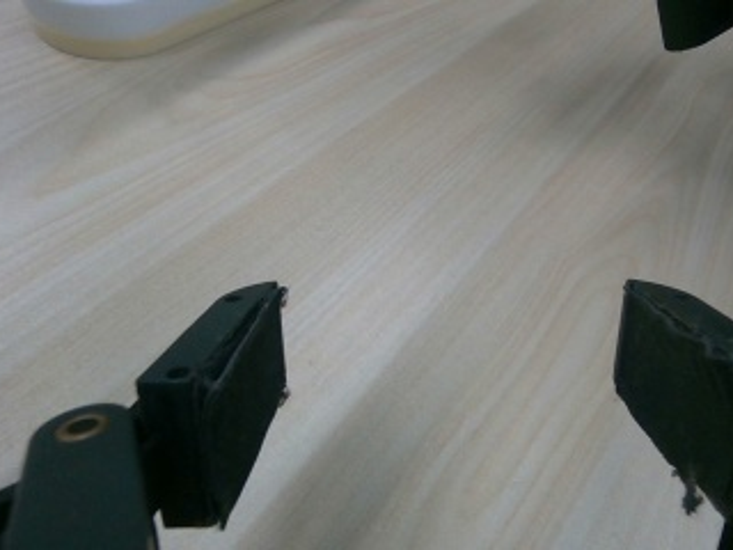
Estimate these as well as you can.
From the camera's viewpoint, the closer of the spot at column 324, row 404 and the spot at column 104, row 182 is the spot at column 324, row 404.
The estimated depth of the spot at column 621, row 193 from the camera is 218 millimetres.
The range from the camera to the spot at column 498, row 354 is 164 millimetres.
